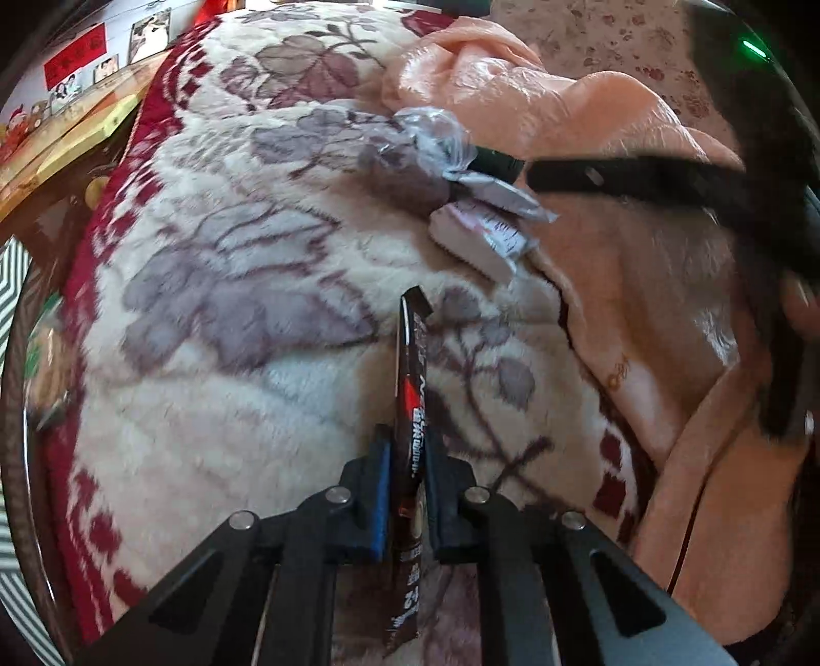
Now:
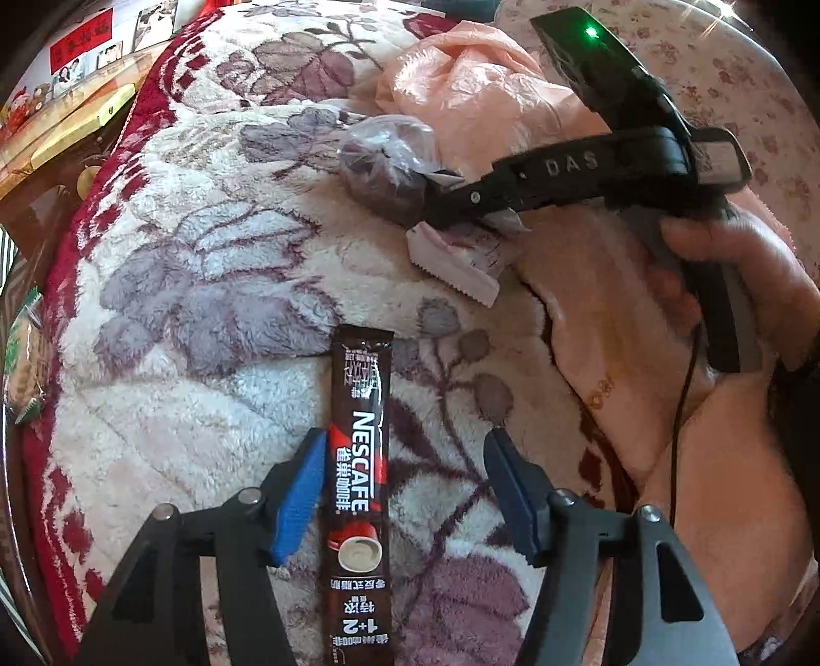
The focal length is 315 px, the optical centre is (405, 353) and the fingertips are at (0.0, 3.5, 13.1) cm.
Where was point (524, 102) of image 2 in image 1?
[530, 94]
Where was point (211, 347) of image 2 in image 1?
[240, 342]
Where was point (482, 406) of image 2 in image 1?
[505, 389]
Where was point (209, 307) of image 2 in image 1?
[236, 303]
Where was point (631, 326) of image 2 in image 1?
[644, 309]
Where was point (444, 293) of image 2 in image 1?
[465, 282]
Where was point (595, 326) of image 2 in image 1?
[611, 310]
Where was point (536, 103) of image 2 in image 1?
[543, 94]
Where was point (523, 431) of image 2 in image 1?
[546, 412]
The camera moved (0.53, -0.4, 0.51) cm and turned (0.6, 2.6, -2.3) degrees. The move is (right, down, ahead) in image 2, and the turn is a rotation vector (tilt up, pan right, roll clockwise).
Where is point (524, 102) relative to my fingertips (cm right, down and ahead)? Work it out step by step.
Same point in image 1: (530, 94)
Lens distortion: too large to triangulate
Depth: about 17.5 cm
Right of the camera: about 9.3 cm
Down from the camera: about -19.6 cm
Offset = (right, down, depth) - fingertips = (9.3, -19.6, 17.5) - (0.0, 3.5, 13.1) = (9.3, -23.1, 4.4) cm
If I closed now, would that point be between the fingertips? no
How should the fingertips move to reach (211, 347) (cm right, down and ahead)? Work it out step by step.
Same point in image 1: (240, 342)
Lens distortion: too large to triangulate
Depth: about 11.2 cm
Right of the camera: about -8.0 cm
Down from the camera: about -0.2 cm
Offset = (right, down, depth) - fingertips = (-8.0, -0.2, 11.2) - (0.0, 3.5, 13.1) = (-8.0, -3.7, -1.9) cm
If I closed now, would that point be between the fingertips? no
